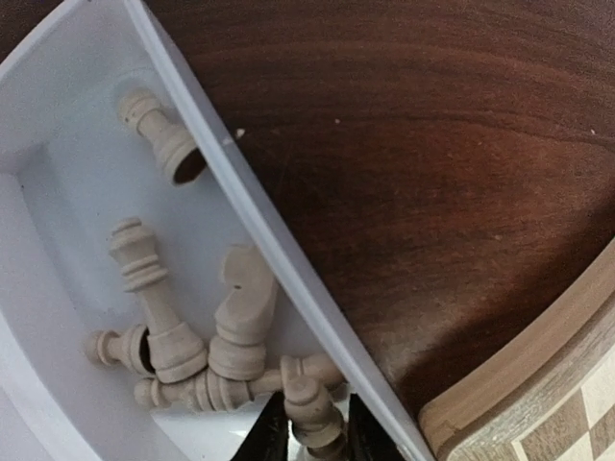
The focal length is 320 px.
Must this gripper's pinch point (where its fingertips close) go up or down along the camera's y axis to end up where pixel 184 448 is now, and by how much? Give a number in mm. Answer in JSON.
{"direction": "down", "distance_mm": 25}

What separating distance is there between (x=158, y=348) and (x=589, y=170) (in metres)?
0.175

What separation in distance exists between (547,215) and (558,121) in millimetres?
40

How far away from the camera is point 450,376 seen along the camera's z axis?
105 mm

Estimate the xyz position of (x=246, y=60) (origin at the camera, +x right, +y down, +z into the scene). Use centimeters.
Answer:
(-2.3, -5.9, 9.4)

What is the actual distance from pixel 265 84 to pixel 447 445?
0.424 feet

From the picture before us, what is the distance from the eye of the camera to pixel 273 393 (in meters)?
0.090

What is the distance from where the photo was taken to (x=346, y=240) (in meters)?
0.099

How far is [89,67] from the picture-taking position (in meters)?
0.086

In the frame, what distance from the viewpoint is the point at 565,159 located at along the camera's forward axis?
3.99 inches

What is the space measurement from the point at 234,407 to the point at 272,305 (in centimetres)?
3.3

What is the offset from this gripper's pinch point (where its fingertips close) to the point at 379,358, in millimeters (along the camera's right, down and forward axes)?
(20, -13, 10)

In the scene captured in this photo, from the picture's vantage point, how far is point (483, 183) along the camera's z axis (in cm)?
10.0

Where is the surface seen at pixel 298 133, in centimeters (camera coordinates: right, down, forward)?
(-0.6, -3.3, 9.6)

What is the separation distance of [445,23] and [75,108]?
0.453 feet

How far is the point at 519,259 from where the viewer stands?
0.103 meters

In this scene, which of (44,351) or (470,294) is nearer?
(44,351)

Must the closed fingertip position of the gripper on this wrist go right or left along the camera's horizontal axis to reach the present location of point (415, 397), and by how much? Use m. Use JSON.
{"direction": "right", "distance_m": 0.035}

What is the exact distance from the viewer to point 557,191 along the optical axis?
102 mm

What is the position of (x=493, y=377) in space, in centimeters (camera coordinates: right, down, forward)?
(6.2, 4.8, 9.4)

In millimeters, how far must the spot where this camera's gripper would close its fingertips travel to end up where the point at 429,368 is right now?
41

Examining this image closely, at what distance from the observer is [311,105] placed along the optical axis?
0.315 feet

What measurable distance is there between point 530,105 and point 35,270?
0.193 meters

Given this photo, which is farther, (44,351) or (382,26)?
(382,26)
